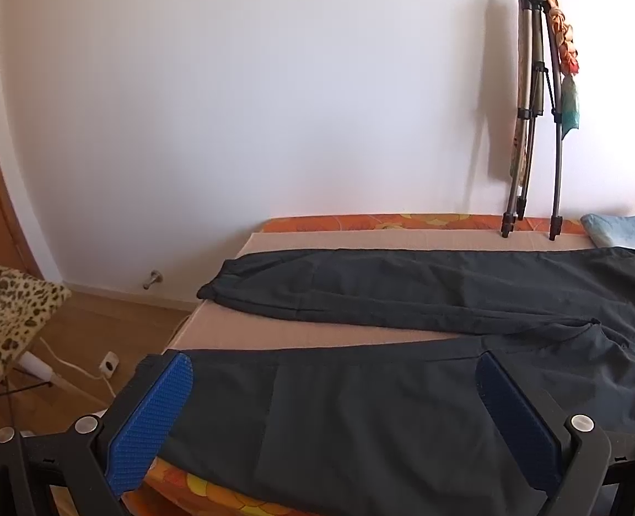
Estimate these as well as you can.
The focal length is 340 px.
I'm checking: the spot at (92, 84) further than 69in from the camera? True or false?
false
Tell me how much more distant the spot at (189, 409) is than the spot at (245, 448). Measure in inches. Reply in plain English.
2.1in behind.
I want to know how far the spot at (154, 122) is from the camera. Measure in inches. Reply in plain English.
Looks like 30.6in.
